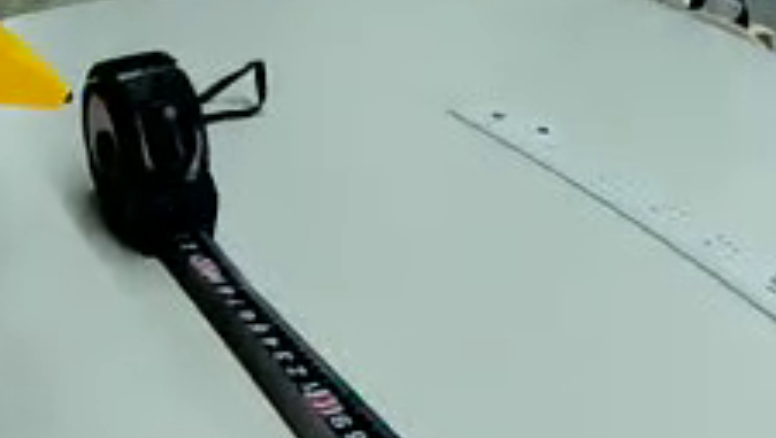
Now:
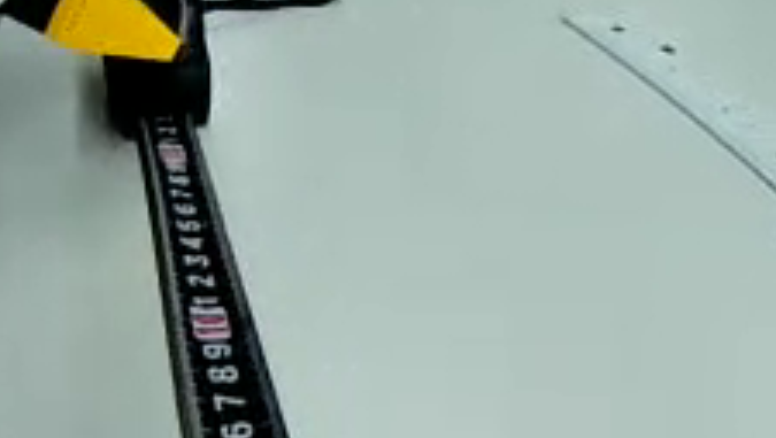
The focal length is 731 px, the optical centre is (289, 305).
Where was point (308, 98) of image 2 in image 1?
[285, 207]
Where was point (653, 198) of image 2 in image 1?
[573, 257]
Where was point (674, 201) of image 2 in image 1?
[588, 257]
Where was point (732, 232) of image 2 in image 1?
[635, 273]
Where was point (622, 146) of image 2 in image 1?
[537, 219]
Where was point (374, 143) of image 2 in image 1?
[357, 241]
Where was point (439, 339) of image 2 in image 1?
[478, 385]
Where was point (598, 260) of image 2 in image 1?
[555, 310]
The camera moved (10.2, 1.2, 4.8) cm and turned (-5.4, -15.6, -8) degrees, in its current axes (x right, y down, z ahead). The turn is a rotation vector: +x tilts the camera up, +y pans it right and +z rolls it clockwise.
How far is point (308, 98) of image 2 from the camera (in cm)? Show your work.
Same point in image 1: (285, 207)
Lens distortion: small
Corrected for the turn = (285, 207) rotated by (5.4, 15.6, 8) degrees = (510, 145)
Parallax in x = 510 - 308 = 202 px
Pixels from centre = 510 - 289 = 221 px
Depth = (focal length × move right - pixels from centre × move ahead) / parallax = (731 × 10.2 - 221 × 4.8) / 202 = (7456.2 - 1060.8) / 202 = 6395.4 / 202 = 31.7 cm
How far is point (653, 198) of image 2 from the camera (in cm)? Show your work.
Same point in image 1: (573, 257)
Lens distortion: too large to triangulate
Depth ≈ 25.3 cm
